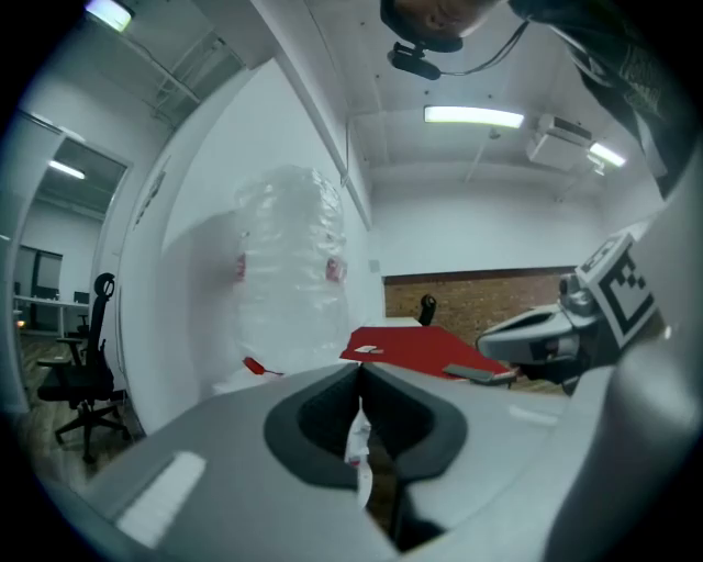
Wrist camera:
Of the two, the bottle at pixel (x=292, y=273) and pixel (x=455, y=229), which one is farther back?
pixel (x=455, y=229)
How far into the scene is pixel (x=465, y=191), counting from the camera?
6.8 feet
From the camera's point of view, is pixel (x=449, y=171) or pixel (x=357, y=327) farther away?
pixel (x=449, y=171)
How far is pixel (x=379, y=271) from me, looking through this camera?
7.4 feet
Tell me the distance from the viewpoint to pixel (x=499, y=212).
6.3 feet
What distance separates the bottle at pixel (x=292, y=273) from pixel (x=449, y=171)?
9.3 feet
Please report the distance between the lens and pixel (x=423, y=183).
7.3 feet
